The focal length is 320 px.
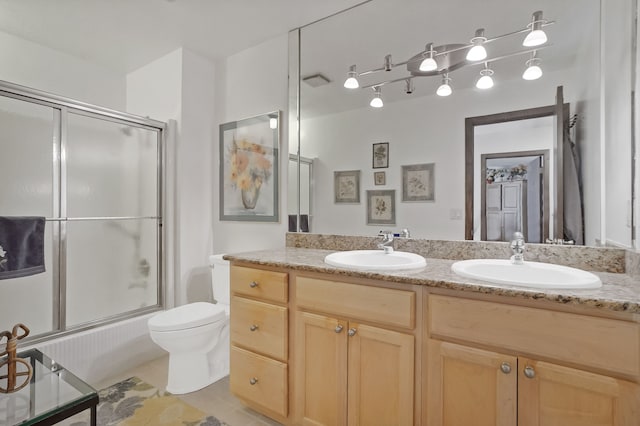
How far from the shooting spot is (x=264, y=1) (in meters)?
1.95

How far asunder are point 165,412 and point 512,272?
6.28 feet

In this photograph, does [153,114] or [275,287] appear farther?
[153,114]

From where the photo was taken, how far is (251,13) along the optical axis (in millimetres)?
2072

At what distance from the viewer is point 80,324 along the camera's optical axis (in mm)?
2141

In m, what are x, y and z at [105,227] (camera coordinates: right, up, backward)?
(-1.62, -0.11, -2.40)

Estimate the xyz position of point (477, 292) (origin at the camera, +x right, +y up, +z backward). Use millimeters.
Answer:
(535, -270, -1076)

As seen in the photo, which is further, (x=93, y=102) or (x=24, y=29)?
(x=93, y=102)

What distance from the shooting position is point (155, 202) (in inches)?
101

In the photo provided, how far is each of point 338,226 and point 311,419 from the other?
105cm

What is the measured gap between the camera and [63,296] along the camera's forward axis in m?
2.05

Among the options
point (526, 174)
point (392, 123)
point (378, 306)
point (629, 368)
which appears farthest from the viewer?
point (392, 123)

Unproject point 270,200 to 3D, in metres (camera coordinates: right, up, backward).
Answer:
(-0.37, 0.09, -2.35)

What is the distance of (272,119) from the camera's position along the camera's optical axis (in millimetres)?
2330

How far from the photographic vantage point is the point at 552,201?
1466 millimetres

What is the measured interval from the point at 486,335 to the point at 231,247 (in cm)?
200

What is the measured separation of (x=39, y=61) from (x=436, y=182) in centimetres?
299

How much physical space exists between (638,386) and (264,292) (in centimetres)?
136

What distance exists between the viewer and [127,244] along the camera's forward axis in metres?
2.51

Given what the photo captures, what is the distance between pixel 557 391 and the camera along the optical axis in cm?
97

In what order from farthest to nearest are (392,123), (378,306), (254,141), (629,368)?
(254,141) → (392,123) → (378,306) → (629,368)

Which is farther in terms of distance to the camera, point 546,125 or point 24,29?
point 24,29

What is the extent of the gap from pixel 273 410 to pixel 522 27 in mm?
2214
